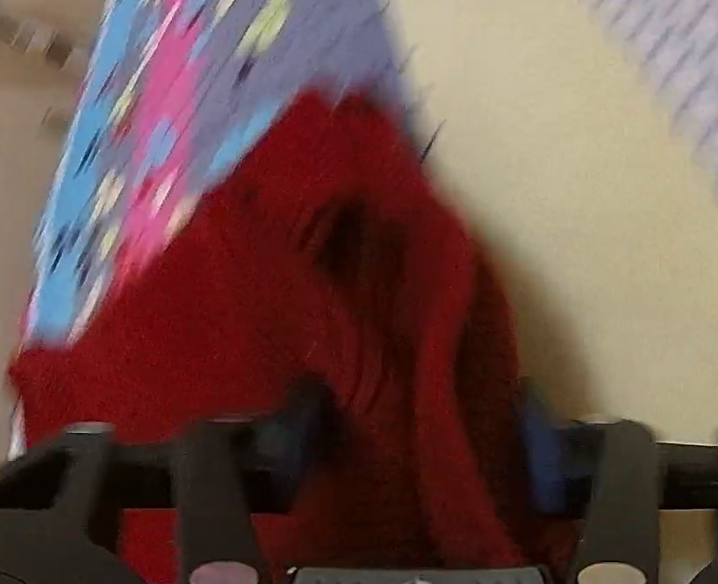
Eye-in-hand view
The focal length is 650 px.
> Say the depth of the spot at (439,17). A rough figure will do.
31 cm
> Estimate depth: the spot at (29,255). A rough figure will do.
166 cm
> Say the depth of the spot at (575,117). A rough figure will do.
22 cm
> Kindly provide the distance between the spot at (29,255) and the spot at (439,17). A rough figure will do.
166 cm
